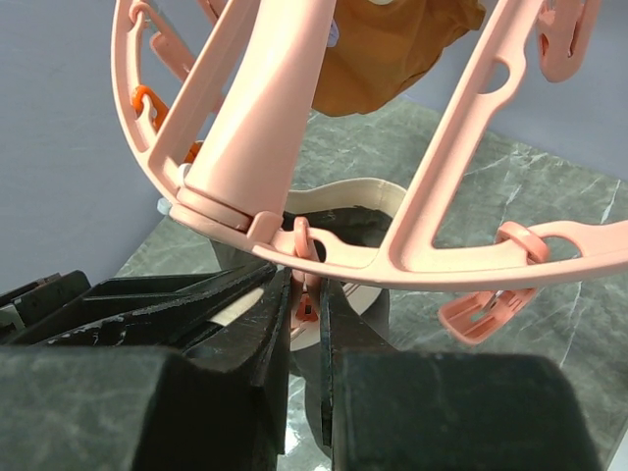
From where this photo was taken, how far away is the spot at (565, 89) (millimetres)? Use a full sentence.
Seen from the camera, the spot at (565, 89) lies at a depth of 411mm.

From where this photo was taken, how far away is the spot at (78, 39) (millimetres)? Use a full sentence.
Seen from the camera, the spot at (78, 39) lies at a depth of 457mm.

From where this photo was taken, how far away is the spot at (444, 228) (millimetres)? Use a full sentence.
Seen from the camera, the spot at (444, 228) lies at a depth of 492mm.

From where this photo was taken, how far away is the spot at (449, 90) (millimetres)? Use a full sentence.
Seen from the camera, the spot at (449, 90) lies at a depth of 528mm.

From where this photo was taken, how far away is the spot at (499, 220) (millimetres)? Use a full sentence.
Seen from the camera, the spot at (499, 220) lies at a depth of 475mm.

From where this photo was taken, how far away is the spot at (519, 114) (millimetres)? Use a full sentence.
Seen from the camera, the spot at (519, 114) lies at a depth of 479mm.

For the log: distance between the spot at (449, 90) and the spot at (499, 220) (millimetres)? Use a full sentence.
Going straight from the spot at (449, 90) to the spot at (499, 220) covers 193mm.

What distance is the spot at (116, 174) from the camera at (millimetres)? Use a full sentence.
The spot at (116, 174) lies at roughly 571mm from the camera.

